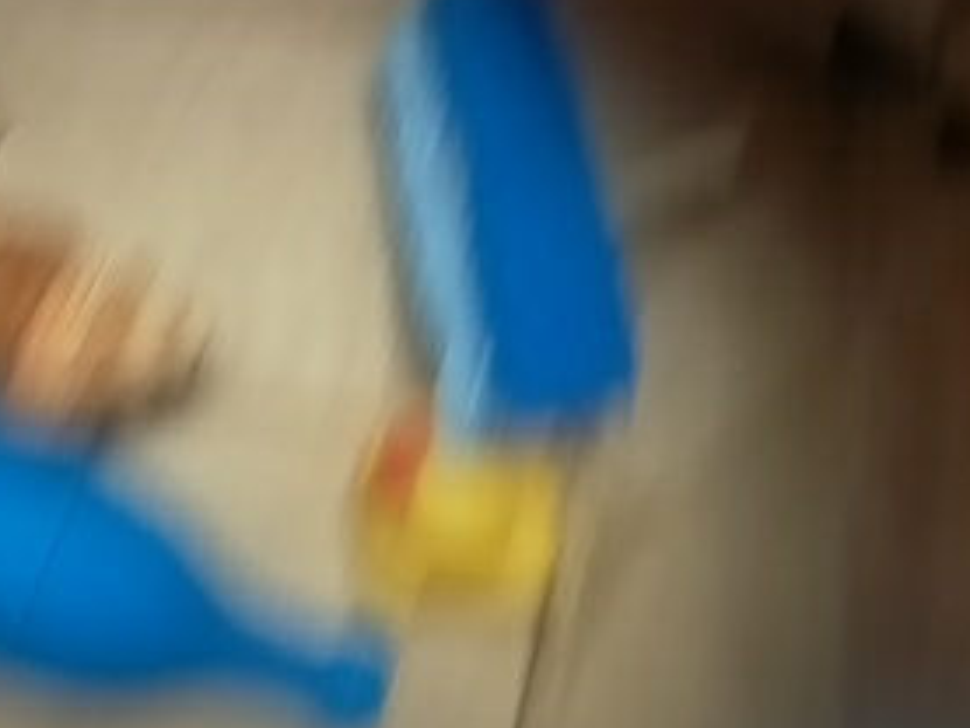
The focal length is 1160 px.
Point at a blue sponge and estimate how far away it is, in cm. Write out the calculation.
Pixel: (485, 131)
Edge pixels: (396, 224), (601, 180)
Size in the image = √((601 - 396)² + (224 - 180)²) = 210 px
Physical size ≈ 3.2 cm
Distance = focal length × physical size / size in the image = 1160 × 3.2 / 210 = 17.7 cm
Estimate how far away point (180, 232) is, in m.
0.19
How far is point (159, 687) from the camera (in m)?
0.18
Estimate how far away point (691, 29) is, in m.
0.20
